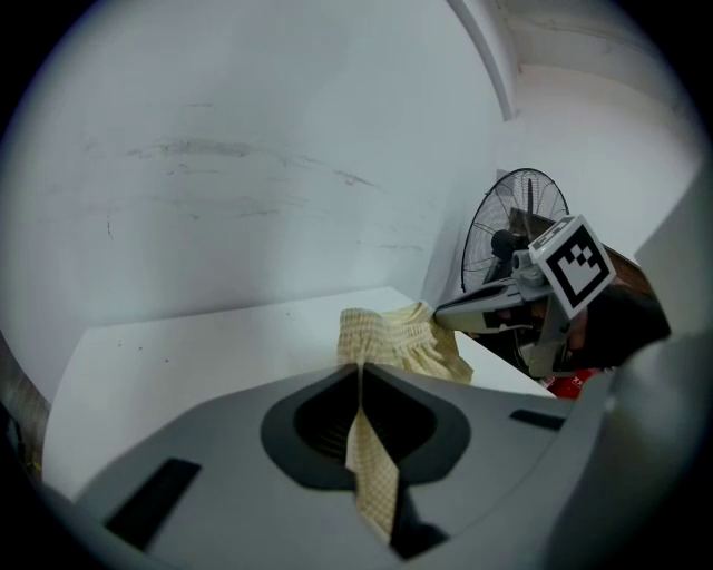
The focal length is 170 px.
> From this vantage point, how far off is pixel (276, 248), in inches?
approx. 11.8 in
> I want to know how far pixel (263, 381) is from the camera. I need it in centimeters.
approx. 18.4 cm
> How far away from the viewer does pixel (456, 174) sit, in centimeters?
approx. 56.9 cm
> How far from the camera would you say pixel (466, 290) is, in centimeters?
approx. 66.2 cm
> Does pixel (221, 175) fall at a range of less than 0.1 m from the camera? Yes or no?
no
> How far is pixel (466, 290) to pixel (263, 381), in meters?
approx. 0.776 m
